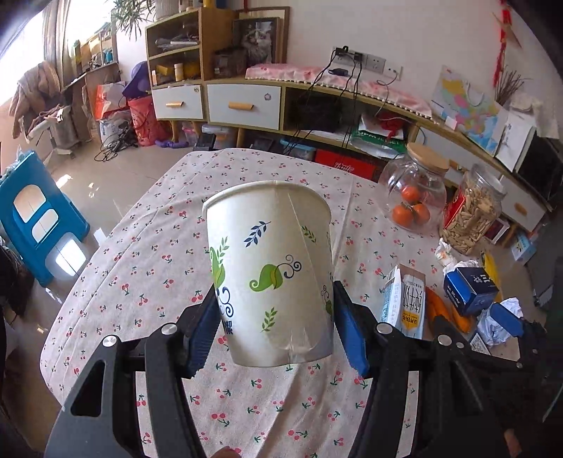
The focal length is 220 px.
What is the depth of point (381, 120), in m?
0.748
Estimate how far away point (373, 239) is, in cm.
32.2
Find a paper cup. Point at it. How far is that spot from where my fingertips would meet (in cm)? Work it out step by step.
Where the fingertips would meet: at (277, 289), depth ≈ 13.1 cm
Paper cup: at (268, 234), depth ≈ 9.1 cm
Ahead = object depth − fingertip depth = 9.1 − 13.1 = -4.0 cm
Right of the fingertips ≈ -0.3 cm
Down from the fingertips ≈ -3.4 cm
Straight-line distance = √(ahead² + right² + down²) = √((-4.0)² + (-0.3)² + (-3.4)²) = 5.3 cm
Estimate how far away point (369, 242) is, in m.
0.318
